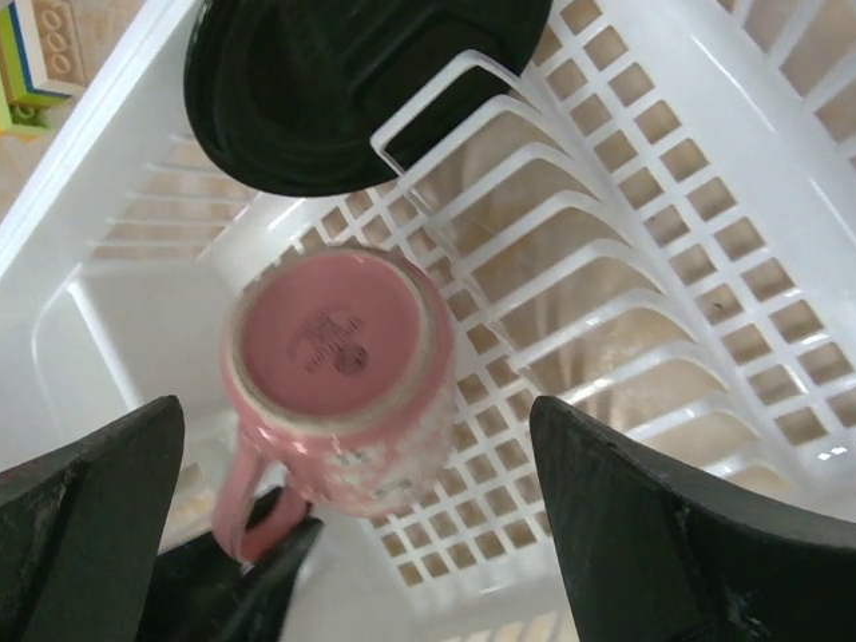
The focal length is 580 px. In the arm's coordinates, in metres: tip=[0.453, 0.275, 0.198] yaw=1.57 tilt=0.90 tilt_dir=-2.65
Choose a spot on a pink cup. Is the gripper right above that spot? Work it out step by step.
Pink cup: at (337, 348)
Going straight down, the gripper lands at: (430, 376)
Offset right in the image ~ -0.031 m
Offset up in the image ~ 0.008 m
Image right, in the arm's axes = (cos(yaw), sin(yaw)) = (cos(1.57), sin(1.57)) = (0.001, 1.000)
Image up, in the arm's axes = (-sin(yaw), cos(yaw)) = (-1.000, 0.001)
Move = offset right * image right + offset up * image up = -0.031 * (0.001, 1.000) + 0.008 * (-1.000, 0.001) = (-0.008, -0.031) m
Goal = tip + move = (0.453, 0.275) + (-0.008, -0.031) = (0.445, 0.244) m
Length of the move = sqrt((-0.008)**2 + (-0.031)**2) = 0.032 m
Lined up (within 0.02 m)? 0.032 >= 0.02, so no
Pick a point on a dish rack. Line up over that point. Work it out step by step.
Dish rack: at (665, 221)
Going straight down, the gripper lands at: (430, 376)
Offset right in the image ~ 0.059 m
Offset up in the image ~ 0.056 m
Image right, in the arm's axes = (cos(yaw), sin(yaw)) = (cos(1.57), sin(1.57)) = (0.001, 1.000)
Image up, in the arm's axes = (-sin(yaw), cos(yaw)) = (-1.000, 0.001)
Move = offset right * image right + offset up * image up = 0.059 * (0.001, 1.000) + 0.056 * (-1.000, 0.001) = (-0.056, 0.059) m
Goal = tip + move = (0.453, 0.275) + (-0.056, 0.059) = (0.397, 0.334) m
Length of the move = sqrt((-0.056)**2 + 0.059**2) = 0.081 m
Lined up before moving (within 0.02 m)? 0.081 >= 0.02, so no
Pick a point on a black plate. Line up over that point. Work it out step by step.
Black plate: at (306, 67)
Going straight down, the gripper lands at: (430, 376)
Offset right in the image ~ -0.055 m
Offset up in the image ~ 0.108 m
Image right, in the arm's axes = (cos(yaw), sin(yaw)) = (cos(1.57), sin(1.57)) = (0.001, 1.000)
Image up, in the arm's axes = (-sin(yaw), cos(yaw)) = (-1.000, 0.001)
Move = offset right * image right + offset up * image up = -0.055 * (0.001, 1.000) + 0.108 * (-1.000, 0.001) = (-0.108, -0.055) m
Goal = tip + move = (0.453, 0.275) + (-0.108, -0.055) = (0.345, 0.220) m
Length of the move = sqrt((-0.108)**2 + (-0.055)**2) = 0.121 m
Lined up before moving (within 0.02 m)? 0.121 >= 0.02, so no
